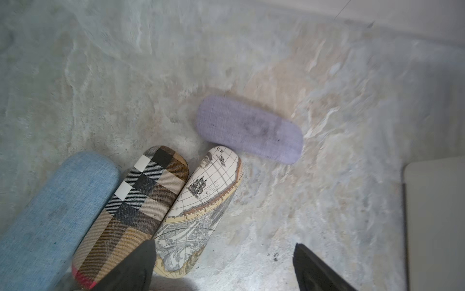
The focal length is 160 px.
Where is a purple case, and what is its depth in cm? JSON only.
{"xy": [235, 124], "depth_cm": 21.8}
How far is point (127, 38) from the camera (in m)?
0.234
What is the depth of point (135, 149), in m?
0.217
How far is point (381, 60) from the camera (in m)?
0.341
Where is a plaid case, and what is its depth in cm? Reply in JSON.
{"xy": [128, 221], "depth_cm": 17.4}
